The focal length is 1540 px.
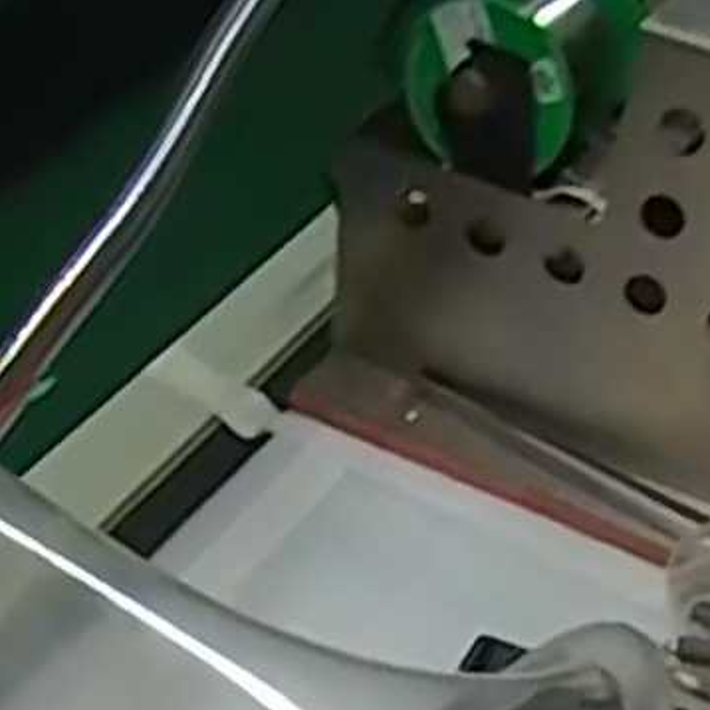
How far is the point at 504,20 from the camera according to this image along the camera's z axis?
52.7 cm

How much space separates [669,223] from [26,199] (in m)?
0.74

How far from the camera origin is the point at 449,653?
510 mm

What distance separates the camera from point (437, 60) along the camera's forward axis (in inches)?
21.49

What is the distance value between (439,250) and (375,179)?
3.4 centimetres

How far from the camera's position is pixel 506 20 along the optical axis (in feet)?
1.73

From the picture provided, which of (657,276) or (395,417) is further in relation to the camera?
(395,417)

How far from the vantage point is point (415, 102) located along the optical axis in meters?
0.56

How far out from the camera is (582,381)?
556 mm

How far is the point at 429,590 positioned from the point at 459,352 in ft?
0.32

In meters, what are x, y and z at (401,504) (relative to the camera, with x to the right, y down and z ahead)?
(0.017, 0.054, 0.553)

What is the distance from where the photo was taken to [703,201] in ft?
1.61

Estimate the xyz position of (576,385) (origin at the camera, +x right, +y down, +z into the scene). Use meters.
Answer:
(0.080, 0.011, 0.559)

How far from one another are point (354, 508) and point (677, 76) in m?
0.19

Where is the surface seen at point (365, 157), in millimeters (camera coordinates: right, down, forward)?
(4, -70, 563)

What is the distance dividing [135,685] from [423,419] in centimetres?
30.3

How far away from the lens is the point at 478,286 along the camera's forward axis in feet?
1.83

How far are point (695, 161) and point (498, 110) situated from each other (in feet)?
0.26

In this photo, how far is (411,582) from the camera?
52.8 cm
